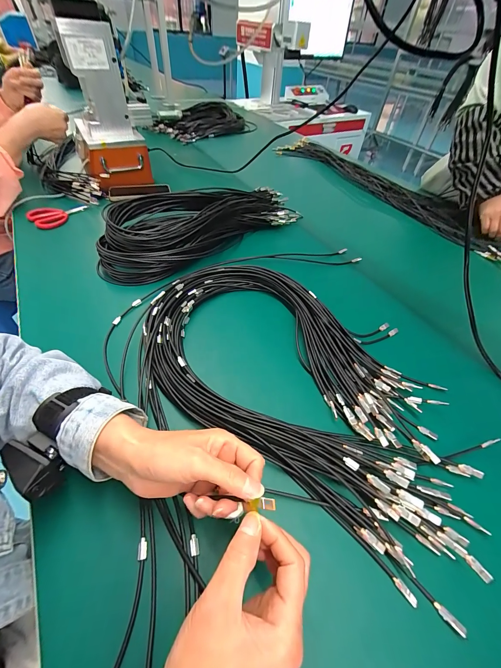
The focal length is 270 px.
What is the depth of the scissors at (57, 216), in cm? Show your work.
Opposite edges: (26, 213), (86, 209)
Real size across the view: about 14.7 cm
Apparent size = sqrt((86 - 26)^2 + (213 - 209)^2) = 60 px
Depth = focal length * real size / apparent size = 270 * 14.7 / 60 = 66.2 cm
